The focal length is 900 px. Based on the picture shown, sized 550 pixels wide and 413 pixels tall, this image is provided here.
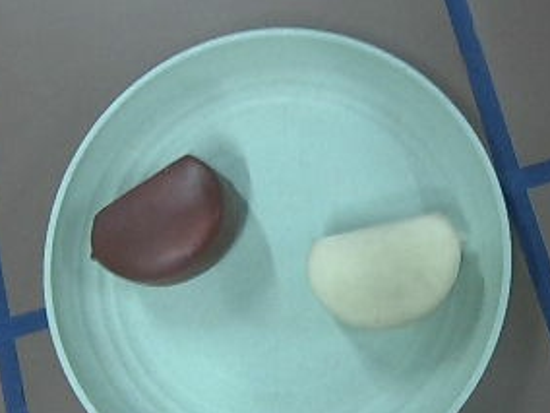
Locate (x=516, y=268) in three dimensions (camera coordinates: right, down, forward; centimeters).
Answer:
(10.4, 2.7, 38.1)

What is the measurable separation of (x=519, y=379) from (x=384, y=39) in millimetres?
165

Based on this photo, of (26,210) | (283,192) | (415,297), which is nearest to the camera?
(415,297)

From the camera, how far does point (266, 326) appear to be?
39.4 centimetres

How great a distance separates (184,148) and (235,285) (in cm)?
6.8

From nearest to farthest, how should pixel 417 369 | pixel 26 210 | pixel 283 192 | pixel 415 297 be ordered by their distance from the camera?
pixel 415 297 → pixel 417 369 → pixel 283 192 → pixel 26 210

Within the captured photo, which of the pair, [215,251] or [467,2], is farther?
[467,2]

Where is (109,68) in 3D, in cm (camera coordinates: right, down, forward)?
(-7.9, -6.6, 43.7)

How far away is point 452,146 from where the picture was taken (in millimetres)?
378

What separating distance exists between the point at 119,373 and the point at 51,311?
3.9 cm

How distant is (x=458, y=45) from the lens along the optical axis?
0.405 m

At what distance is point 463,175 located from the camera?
37.6cm

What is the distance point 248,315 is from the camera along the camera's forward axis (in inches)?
15.61

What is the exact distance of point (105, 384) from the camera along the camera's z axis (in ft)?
1.275

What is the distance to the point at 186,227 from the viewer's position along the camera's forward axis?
1.221 feet

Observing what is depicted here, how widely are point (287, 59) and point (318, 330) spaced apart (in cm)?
12.1

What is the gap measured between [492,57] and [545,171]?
0.058m

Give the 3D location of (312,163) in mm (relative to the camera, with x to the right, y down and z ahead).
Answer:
(17, -19, 404)

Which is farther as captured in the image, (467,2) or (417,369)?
(467,2)

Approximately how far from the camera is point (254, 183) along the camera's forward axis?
40.7cm

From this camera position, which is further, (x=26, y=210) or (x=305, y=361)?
(x=26, y=210)

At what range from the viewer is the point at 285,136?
1.340 feet

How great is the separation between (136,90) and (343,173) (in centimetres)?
9.9
